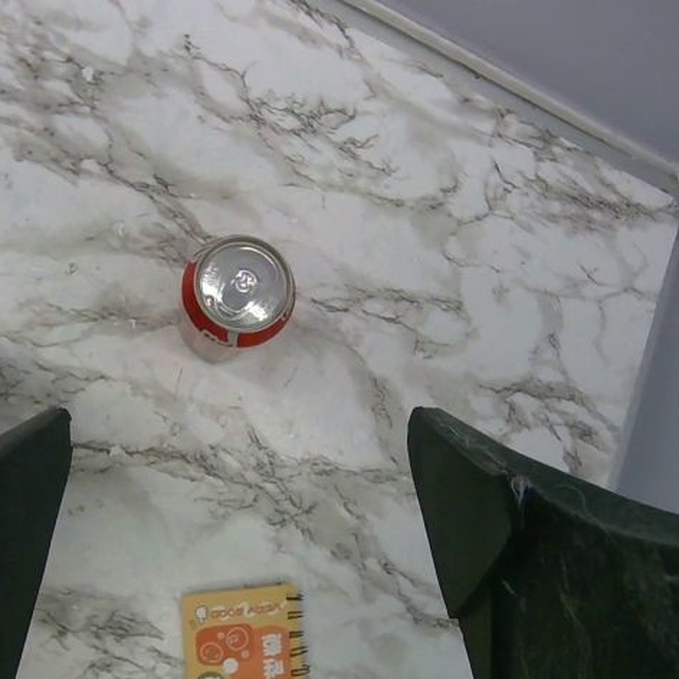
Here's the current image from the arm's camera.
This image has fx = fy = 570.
How far must the end effector move forward until its tips are level with the red can in metres? -> 0.141m
How far do I need to slide sideways to line up with the red can in metres? -> Left: 0.005m
